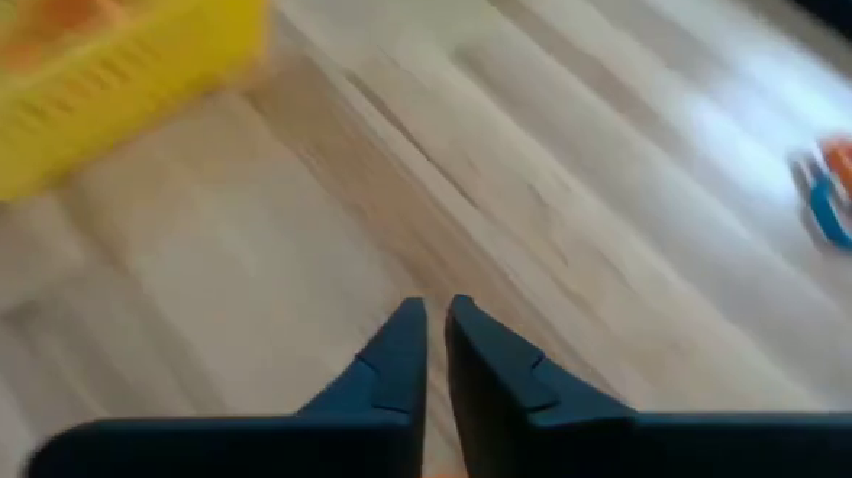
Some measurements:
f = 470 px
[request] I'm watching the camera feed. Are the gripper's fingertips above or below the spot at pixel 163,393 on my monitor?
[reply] above
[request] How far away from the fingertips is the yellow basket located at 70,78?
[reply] 14.2 cm
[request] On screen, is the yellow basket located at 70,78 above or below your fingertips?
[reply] above
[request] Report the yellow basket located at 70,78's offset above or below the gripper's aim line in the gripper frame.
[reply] 5.0 cm up
